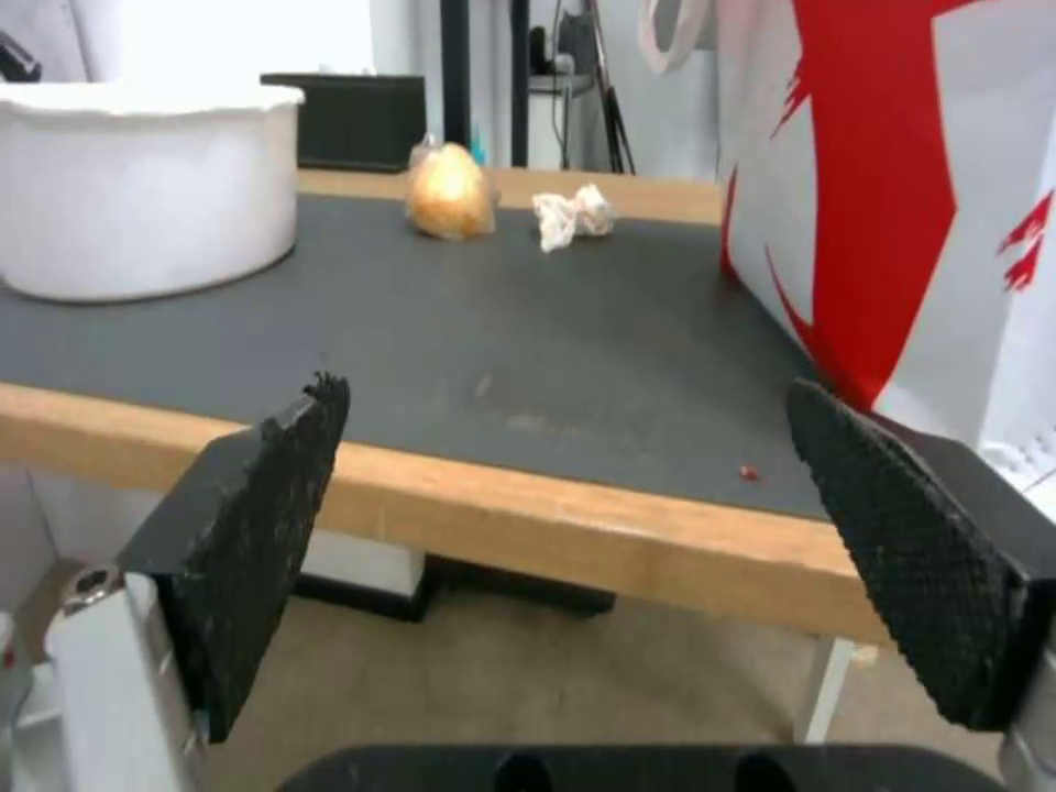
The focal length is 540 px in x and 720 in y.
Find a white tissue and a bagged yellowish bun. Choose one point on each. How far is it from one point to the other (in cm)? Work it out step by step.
White tissue: at (589, 216), depth ≈ 49.2 cm
Bagged yellowish bun: at (449, 196), depth ≈ 47.2 cm
Difference across the image ≈ 12.6 cm
Depth difference = 49.2 - 47.2 = 2.0 cm
Straight-line distance = √(difference across the image² + depth difference²) = √(12.6² + 2.0²) = 12.8 cm
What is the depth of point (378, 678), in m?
1.077
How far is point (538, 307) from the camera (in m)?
0.365
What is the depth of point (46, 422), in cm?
26.2
